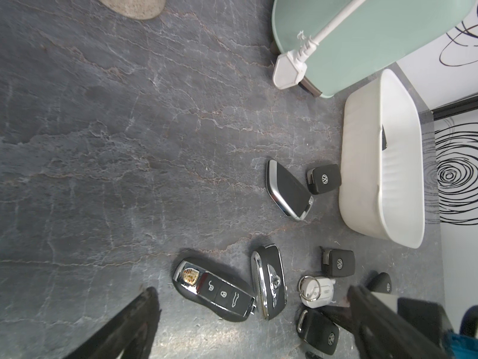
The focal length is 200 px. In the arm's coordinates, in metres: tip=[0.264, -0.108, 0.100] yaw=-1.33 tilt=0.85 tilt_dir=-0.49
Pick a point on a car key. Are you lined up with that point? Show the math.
Car key: at (204, 284)
Going straight down, the gripper lands at: (190, 260)
Gap right in the picture ≈ 0.010 m
Gap up in the picture ≈ -0.018 m
Picture right, in the arm's axes = (cos(yaw), sin(yaw)) = (cos(-1.33), sin(-1.33)) = (0.238, -0.971)
Picture up, in the arm's axes = (-sin(yaw), cos(yaw)) = (0.971, 0.238)
Move = gap right × picture right + gap up × picture up = 0.010 × (0.238, -0.971) + (-0.018) × (0.971, 0.238) = (-0.015, -0.014) m
Target = tip + move = (0.264, -0.108) + (-0.015, -0.014) = (0.249, -0.122) m
Length of the move = √((-0.015)² + (-0.014)²) = 0.021 m
Lined up (within 0.02 m)? 0.021 ≥ 0.02, so no
